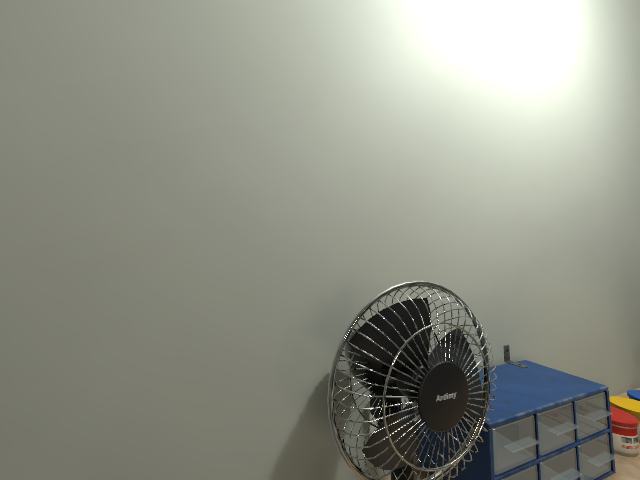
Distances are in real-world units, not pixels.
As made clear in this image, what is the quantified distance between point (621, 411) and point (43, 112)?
4.214ft

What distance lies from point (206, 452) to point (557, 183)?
44.75 inches

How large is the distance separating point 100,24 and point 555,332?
1244 millimetres

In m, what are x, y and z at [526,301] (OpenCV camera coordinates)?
(0.573, 0.171, 0.726)

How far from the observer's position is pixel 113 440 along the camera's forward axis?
0.373m

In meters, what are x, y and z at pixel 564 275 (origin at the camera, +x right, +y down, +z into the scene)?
(0.748, 0.109, 0.800)

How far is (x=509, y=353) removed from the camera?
2.239 ft

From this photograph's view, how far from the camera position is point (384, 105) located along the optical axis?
23.46 inches

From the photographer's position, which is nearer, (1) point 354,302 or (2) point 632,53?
(1) point 354,302

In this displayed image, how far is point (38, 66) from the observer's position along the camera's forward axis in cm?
37.4

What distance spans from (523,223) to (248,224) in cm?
76.2

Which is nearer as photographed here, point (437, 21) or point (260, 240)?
point (260, 240)

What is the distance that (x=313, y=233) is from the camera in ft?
1.670

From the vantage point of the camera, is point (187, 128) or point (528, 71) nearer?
point (187, 128)

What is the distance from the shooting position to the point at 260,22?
501 millimetres

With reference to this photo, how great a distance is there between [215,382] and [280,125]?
0.468 m

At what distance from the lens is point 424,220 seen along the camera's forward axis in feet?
2.013

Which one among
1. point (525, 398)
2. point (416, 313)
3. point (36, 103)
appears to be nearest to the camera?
point (416, 313)

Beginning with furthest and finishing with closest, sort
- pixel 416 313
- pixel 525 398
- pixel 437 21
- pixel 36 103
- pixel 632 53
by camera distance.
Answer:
1. pixel 632 53
2. pixel 437 21
3. pixel 525 398
4. pixel 36 103
5. pixel 416 313

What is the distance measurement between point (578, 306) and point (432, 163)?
685 millimetres

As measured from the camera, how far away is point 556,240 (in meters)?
0.798

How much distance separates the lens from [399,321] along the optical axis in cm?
34.5

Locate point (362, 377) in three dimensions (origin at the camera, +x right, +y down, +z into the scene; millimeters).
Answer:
(64, 207, 394)
